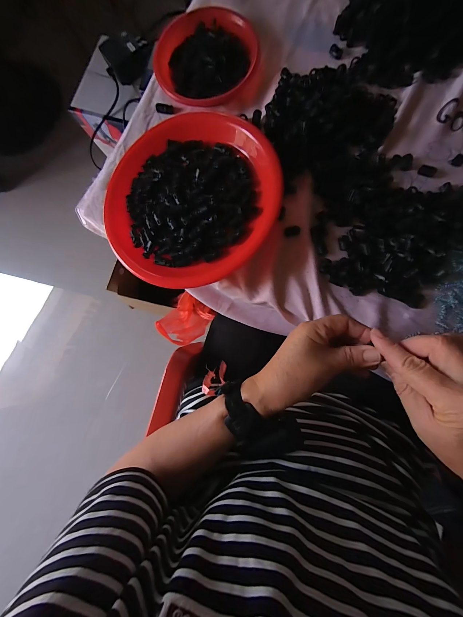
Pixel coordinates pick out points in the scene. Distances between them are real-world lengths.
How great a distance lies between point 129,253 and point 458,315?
0.457 meters

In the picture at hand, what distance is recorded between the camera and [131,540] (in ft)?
0.630

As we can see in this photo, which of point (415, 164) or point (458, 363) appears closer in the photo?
point (458, 363)

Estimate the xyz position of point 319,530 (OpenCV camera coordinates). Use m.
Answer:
(0.076, 0.191, 0.217)

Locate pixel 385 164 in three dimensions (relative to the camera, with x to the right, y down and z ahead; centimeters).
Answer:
(21.7, -20.3, 35.7)

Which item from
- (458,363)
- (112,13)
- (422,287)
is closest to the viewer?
(458,363)

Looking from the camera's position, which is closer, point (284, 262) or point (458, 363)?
point (458, 363)

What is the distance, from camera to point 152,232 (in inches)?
14.63

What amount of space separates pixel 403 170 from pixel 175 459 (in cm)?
48.4

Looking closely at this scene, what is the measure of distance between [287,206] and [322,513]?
369 millimetres

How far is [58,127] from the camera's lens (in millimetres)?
1154

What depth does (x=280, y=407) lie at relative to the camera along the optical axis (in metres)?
0.257

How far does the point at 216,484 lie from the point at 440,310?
1.178 ft

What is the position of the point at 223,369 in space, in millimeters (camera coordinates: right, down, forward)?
(-12, 88, 363)

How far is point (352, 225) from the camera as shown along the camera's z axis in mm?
360

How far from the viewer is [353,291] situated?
35.0 centimetres

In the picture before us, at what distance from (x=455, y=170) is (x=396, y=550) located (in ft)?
1.479

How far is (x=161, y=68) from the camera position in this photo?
0.395 m

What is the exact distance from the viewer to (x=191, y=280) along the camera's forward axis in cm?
34.7

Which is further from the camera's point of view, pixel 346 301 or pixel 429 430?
pixel 346 301

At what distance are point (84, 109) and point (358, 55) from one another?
58.9 cm

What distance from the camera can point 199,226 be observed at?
348 mm

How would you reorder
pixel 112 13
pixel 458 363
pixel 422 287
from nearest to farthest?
pixel 458 363 < pixel 422 287 < pixel 112 13
